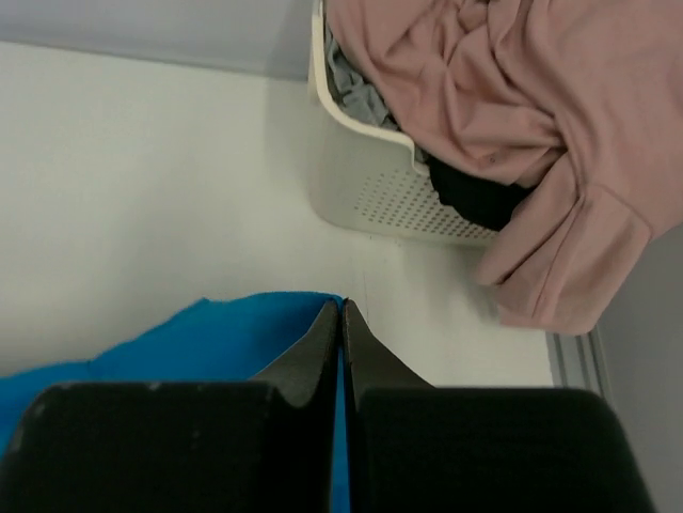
The extra depth of the spot at [359, 238] over the spot at [562, 220] is 0.20m.
Comparing the spot at [588, 281] and the spot at [122, 105], the smaller distance from the camera belongs to the spot at [588, 281].
From where the picture was taken, the spot at [361, 378] is about 0.08m away.
The spot at [596, 373] has a depth from the camera of 0.50m.
Along the camera's viewing axis, the spot at [650, 251] is 0.47m out.
